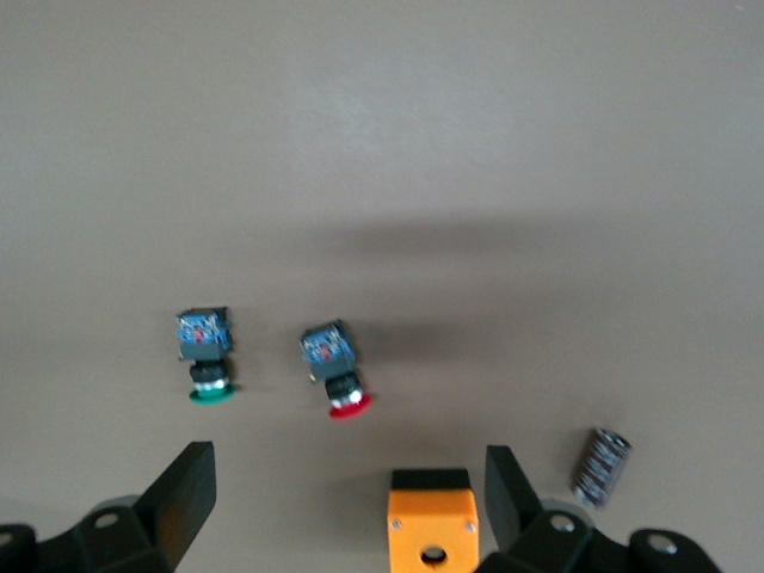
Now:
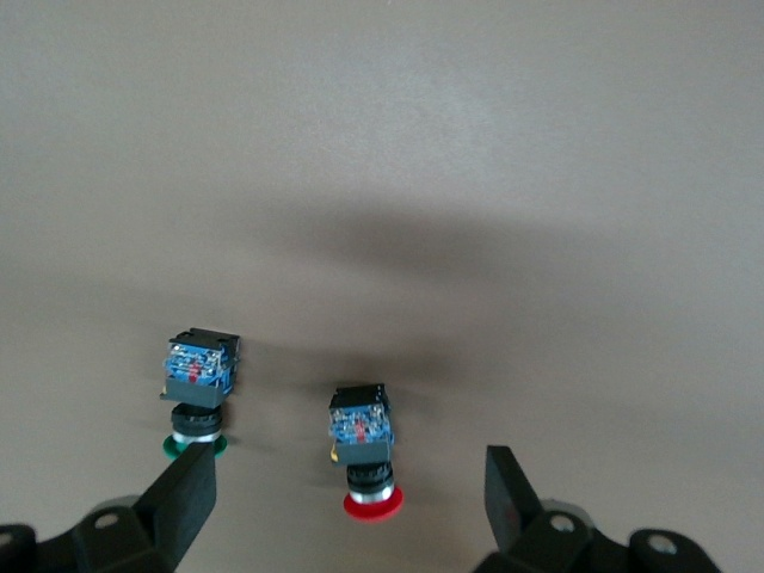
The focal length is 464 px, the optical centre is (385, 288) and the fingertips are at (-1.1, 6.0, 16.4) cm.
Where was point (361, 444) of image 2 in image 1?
[328, 362]
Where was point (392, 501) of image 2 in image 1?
[362, 402]
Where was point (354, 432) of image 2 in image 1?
[322, 354]
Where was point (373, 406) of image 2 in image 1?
[329, 331]
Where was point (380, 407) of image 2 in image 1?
[334, 331]
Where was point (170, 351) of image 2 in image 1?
[178, 324]
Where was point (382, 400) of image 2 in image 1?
[337, 327]
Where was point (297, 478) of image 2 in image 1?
[293, 407]
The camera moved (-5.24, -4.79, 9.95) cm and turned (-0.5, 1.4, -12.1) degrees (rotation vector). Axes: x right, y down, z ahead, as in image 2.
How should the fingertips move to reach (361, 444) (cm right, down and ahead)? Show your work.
In image 1: (328, 362)
Lens distortion: small
Corrected for the turn = (328, 362) rotated by (0.5, -1.4, 12.1) degrees = (303, 343)
Disparity in y = 343 - 444 = -101 px
Pixels from centre = 343 - 288 = 55 px
Depth = (focal length * move down - pixels from centre * move ahead) / disparity = (464 * (-4.79) - 55 * 9.95) / (-101) = (-2222.56 - 547.25) / (-101) = -2769.81 / (-101) = 27.4 cm
Right of the camera = (x - centre x) * depth / focal length = (361 - 385) * 27.4 / 464 = -1.4 cm
Down from the camera = (y - centre y) * depth / focal length = (444 - 288) * 27.4 / 464 = 9.2 cm
Offset = (right, down, depth) - fingertips = (-1.4, 9.2, 27.4) - (-1.1, 6.0, 16.4) = (-0.3, 3.2, 11.0) cm
If I closed now, would that point be between the fingertips? no
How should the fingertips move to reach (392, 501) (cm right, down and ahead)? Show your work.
In image 1: (362, 402)
Lens distortion: small
Corrected for the turn = (362, 402) rotated by (0.5, -1.4, 12.1) degrees = (328, 389)
Disparity in y = 389 - 501 = -112 px
Pixels from centre = 389 - 288 = 101 px
Depth = (focal length * move down - pixels from centre * move ahead) / disparity = (464 * (-4.79) - 101 * 9.95) / (-112) = (-2222.56 - 1004.95) / (-112) = -3227.51 / (-112) = 28.8 cm
Right of the camera ~ 0.4 cm
Down from the camera ~ 13.4 cm
Offset = (right, down, depth) - fingertips = (0.4, 13.4, 28.8) - (-1.1, 6.0, 16.4) = (1.5, 7.4, 12.4) cm
If I closed now, would that point be between the fingertips? no
